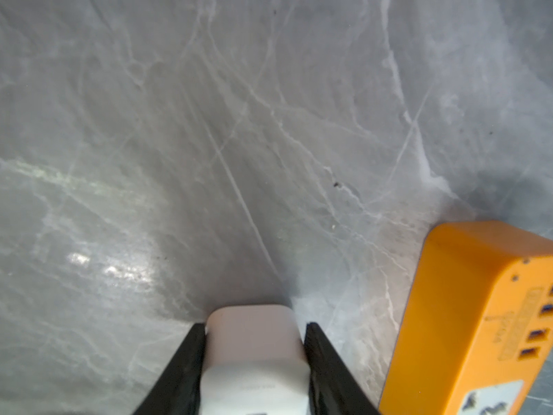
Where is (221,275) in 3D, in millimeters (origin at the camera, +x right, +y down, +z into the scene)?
(-24, 27, 96)

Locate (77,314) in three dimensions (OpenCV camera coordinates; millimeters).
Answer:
(-78, 39, 84)

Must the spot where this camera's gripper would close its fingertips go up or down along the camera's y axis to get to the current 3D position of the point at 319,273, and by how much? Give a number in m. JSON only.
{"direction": "up", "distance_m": 0.021}

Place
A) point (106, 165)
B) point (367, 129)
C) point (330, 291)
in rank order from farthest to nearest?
1. point (330, 291)
2. point (367, 129)
3. point (106, 165)

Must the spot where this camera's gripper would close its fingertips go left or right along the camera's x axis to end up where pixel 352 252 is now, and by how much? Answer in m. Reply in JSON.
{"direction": "right", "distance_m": 0.042}

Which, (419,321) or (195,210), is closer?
(195,210)

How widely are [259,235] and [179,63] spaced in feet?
0.21

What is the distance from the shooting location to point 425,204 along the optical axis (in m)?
0.11

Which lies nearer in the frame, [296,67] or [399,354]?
[296,67]

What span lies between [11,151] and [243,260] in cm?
8.3

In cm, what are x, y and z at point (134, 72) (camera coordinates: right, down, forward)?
(-4.4, -3.9, 6.7)

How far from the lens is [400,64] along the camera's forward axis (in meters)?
0.09

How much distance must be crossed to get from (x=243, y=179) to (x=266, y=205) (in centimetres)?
1.4

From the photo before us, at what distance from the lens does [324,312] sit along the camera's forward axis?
117 mm

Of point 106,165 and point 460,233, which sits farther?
point 460,233

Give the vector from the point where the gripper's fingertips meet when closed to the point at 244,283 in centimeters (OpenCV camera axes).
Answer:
(-0.6, -1.8, 0.4)

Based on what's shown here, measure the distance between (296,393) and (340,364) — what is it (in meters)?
0.02

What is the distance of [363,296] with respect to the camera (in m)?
0.12

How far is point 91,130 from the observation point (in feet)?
0.22

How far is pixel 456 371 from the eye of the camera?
0.350ft

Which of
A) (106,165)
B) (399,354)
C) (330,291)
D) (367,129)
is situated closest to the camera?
(106,165)

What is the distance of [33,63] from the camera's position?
0.06m

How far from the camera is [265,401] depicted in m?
0.08

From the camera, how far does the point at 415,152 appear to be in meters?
0.10

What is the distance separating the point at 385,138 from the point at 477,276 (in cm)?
6.1

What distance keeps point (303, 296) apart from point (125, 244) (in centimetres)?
7.8

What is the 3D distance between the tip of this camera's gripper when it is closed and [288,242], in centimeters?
3.8
